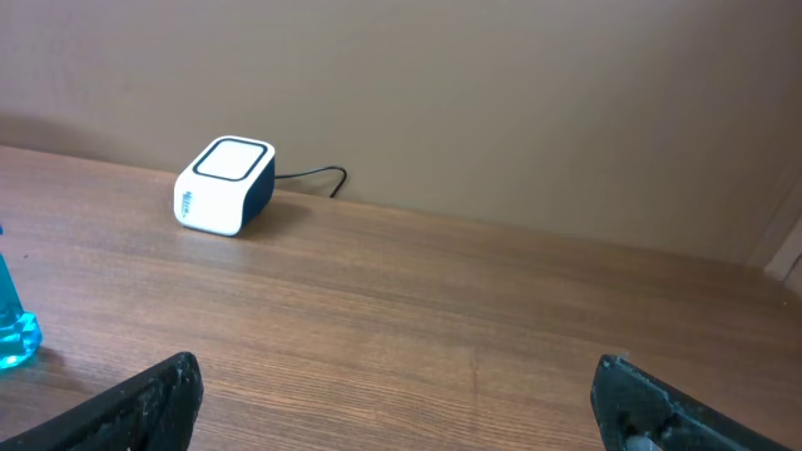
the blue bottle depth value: 28 cm.
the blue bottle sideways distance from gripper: 27 cm to the left.
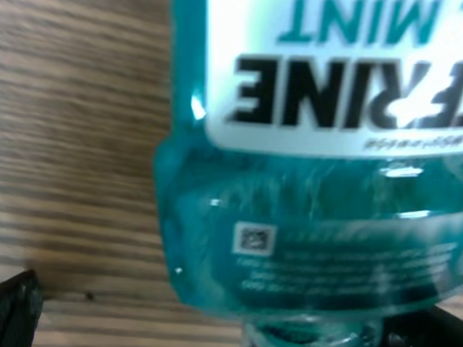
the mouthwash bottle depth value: 6 cm.
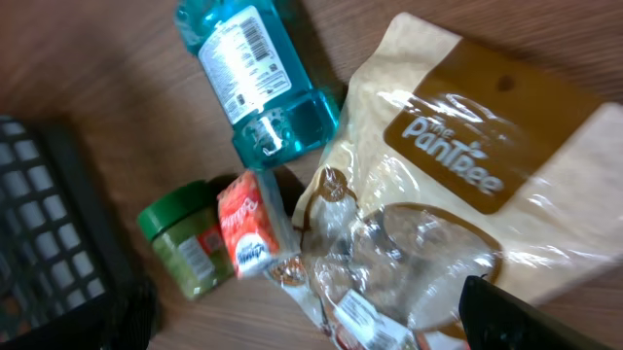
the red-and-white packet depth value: 22 cm.
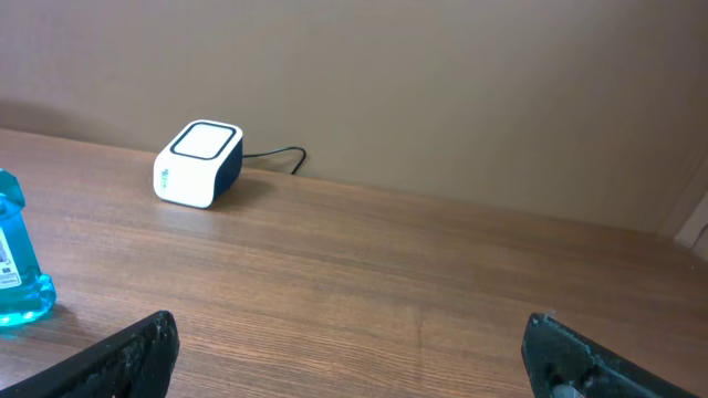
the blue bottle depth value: 29 cm.
